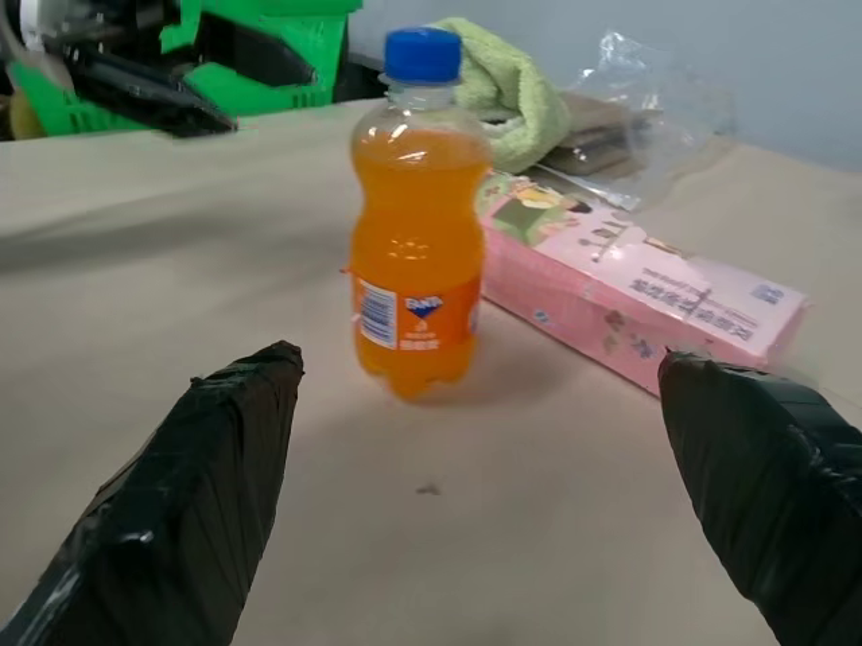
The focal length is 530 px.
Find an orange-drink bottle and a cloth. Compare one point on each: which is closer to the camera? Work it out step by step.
Orange-drink bottle: at (420, 148), depth ≈ 20.7 cm
Cloth: at (504, 88), depth ≈ 47.3 cm
Compare the depths: 20.7 < 47.3
Closer to the camera: orange-drink bottle
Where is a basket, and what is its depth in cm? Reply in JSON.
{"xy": [315, 34], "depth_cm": 62.5}
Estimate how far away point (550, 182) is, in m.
0.475
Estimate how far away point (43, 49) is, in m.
0.237
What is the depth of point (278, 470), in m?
0.089
